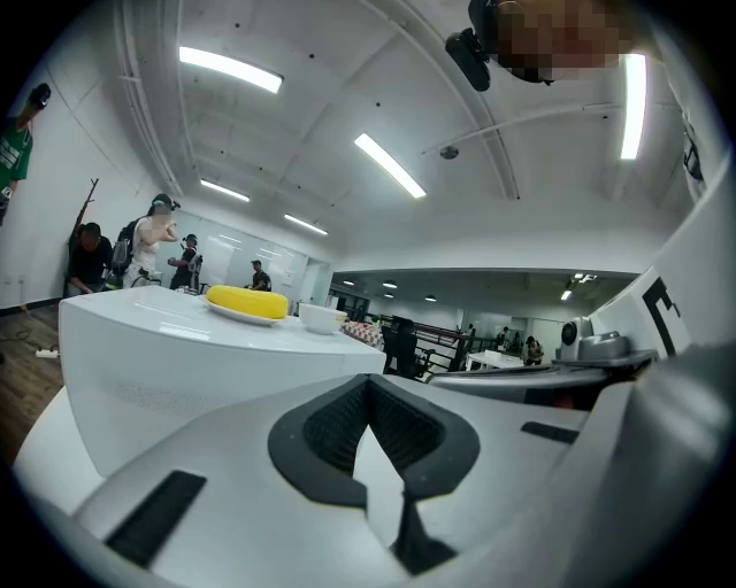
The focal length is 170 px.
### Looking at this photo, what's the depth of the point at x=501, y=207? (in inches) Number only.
92.2

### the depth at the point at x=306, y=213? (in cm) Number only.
481.1

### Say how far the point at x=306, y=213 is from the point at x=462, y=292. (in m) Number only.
4.955

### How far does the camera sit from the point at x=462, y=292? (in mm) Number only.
4126

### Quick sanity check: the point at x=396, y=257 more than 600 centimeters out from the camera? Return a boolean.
False

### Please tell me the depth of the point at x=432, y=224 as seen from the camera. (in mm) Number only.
3256

